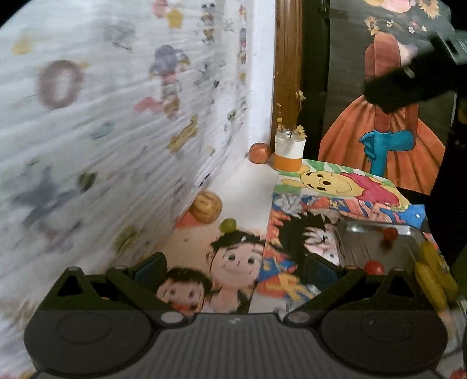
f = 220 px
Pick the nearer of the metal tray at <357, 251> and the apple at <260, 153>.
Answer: Should be the metal tray.
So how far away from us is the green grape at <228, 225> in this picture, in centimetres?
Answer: The depth is 33.2 centimetres.
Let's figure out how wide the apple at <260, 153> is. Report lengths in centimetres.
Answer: Close to 6.1 centimetres.
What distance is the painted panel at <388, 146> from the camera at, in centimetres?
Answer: The depth is 67.0 centimetres.
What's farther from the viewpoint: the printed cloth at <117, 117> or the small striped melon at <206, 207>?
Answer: the small striped melon
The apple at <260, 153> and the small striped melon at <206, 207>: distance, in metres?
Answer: Looks like 0.303 metres.
